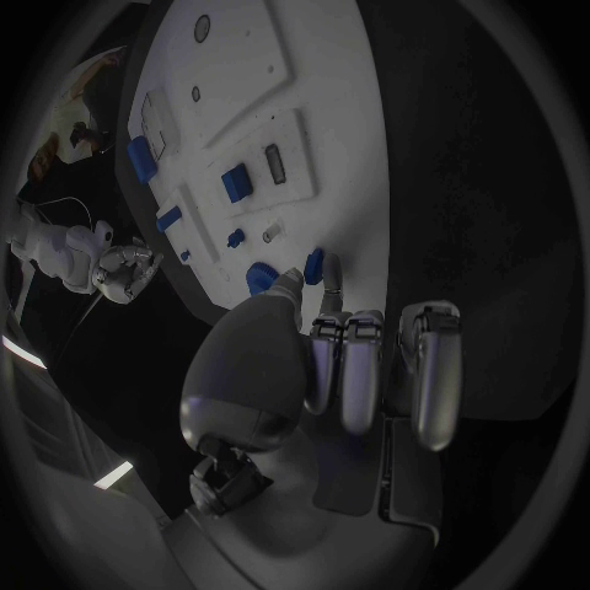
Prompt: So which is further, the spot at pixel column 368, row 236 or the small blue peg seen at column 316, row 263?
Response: The small blue peg seen at column 316, row 263.

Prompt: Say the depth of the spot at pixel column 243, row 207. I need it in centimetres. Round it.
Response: ~15 centimetres.

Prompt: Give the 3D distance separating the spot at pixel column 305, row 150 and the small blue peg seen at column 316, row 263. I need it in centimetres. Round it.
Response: ~7 centimetres.

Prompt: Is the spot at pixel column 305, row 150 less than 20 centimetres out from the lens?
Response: Yes.

